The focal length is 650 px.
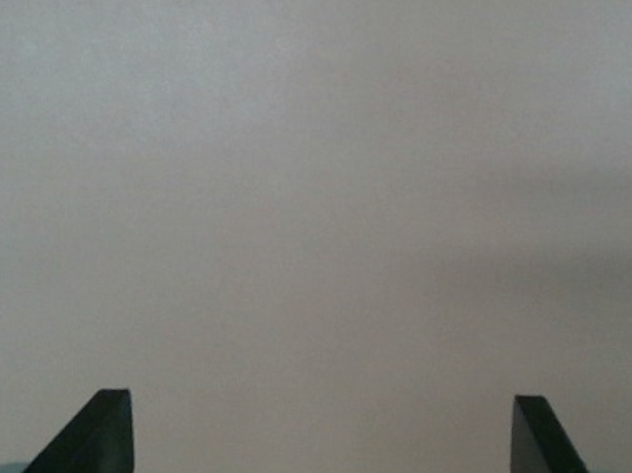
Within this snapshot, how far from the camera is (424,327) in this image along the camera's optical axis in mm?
626

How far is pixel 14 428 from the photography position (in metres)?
0.68

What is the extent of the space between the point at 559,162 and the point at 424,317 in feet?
0.64

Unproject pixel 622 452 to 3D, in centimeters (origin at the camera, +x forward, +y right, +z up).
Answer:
(63.4, 30.4, -21.3)

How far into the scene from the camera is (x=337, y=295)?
2.056ft

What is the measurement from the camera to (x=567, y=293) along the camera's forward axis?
0.61 m

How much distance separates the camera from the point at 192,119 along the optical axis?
1.987ft

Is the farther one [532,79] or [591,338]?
[591,338]

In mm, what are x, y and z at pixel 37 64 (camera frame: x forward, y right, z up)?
(607, -259, 161)

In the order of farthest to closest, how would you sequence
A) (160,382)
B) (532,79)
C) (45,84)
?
1. (160,382)
2. (45,84)
3. (532,79)

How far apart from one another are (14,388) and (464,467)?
17.75 inches

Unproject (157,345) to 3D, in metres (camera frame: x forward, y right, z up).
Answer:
(0.650, -0.153, -0.105)

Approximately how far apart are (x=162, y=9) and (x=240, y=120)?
124 mm

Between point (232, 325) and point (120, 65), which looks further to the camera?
point (232, 325)

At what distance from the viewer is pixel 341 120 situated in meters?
0.59

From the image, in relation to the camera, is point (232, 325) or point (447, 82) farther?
point (232, 325)

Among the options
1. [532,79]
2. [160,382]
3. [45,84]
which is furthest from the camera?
[160,382]

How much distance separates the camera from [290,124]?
0.60m

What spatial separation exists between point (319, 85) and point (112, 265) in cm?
26.3

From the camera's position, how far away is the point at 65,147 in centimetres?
62.0

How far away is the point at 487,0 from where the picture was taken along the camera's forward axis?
564mm

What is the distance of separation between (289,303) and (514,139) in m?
0.26

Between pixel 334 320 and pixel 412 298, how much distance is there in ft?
0.26
